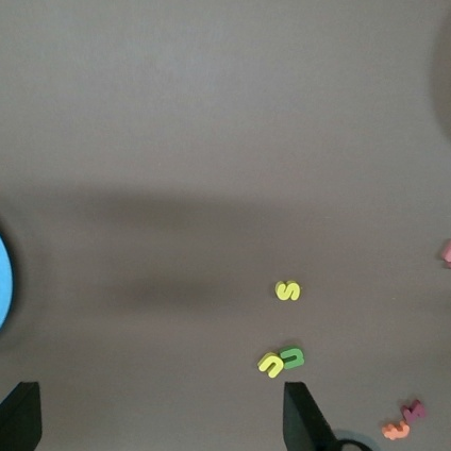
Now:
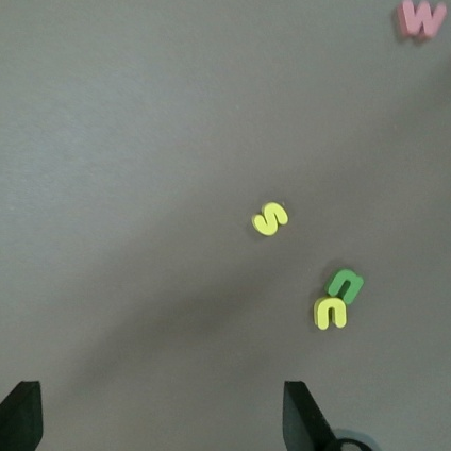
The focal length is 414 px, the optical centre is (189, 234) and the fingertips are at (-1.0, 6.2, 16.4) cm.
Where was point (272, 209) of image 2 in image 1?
[294, 287]
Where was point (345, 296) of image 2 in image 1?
[287, 363]
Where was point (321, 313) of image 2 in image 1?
[266, 361]
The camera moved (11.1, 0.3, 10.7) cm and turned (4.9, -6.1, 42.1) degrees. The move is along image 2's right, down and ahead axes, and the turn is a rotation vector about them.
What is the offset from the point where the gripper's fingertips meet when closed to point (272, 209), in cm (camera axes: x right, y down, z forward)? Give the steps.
Match in image 1: (294, 287)
Lens distortion: small
With the camera's turn undone = (294, 287) rotated by (-4.9, 6.1, -42.1) degrees = (361, 219)
Disparity in x = 361 - 272 = 89 px
Pixels from centre = 361 - 189 = 172 px
Depth = (focal length * move right - pixels from centre * move ahead) / disparity = (414 * 11.1 - 172 * 10.7) / 89 = (4595.4 - 1840.4) / 89 = 2755 / 89 = 31.0 cm
Right of the camera = (x - centre x) * depth / focal length = (272 - 189) * 31.0 / 414 = 6.2 cm
Down from the camera = (y - centre y) * depth / focal length = (209 - 234) * 31.0 / 414 = -1.9 cm
Offset = (right, down, depth) - fingertips = (6.2, -1.9, 31.0) - (-1.0, 6.2, 16.4) = (7.2, -8.1, 14.6) cm
Would closing now pinch that exact spot? no
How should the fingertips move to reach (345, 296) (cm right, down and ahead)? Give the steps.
Match in image 1: (287, 363)
Lens distortion: small
With the camera's turn undone = (287, 363) rotated by (-4.9, 6.1, -42.1) degrees = (413, 283)
Disparity in x = 413 - 345 = 68 px
Pixels from centre = 413 - 189 = 224 px
Depth = (focal length * move right - pixels from centre * move ahead) / disparity = (414 * 11.1 - 224 * 10.7) / 68 = (4595.4 - 2396.8) / 68 = 2198.6 / 68 = 32.3 cm
Right of the camera = (x - centre x) * depth / focal length = (345 - 189) * 32.3 / 414 = 12.2 cm
Down from the camera = (y - centre y) * depth / focal length = (296 - 234) * 32.3 / 414 = 4.8 cm
Offset = (right, down, depth) - fingertips = (12.2, 4.8, 32.3) - (-1.0, 6.2, 16.4) = (13.2, -1.4, 15.9) cm
Would closing now pinch that exact spot? no
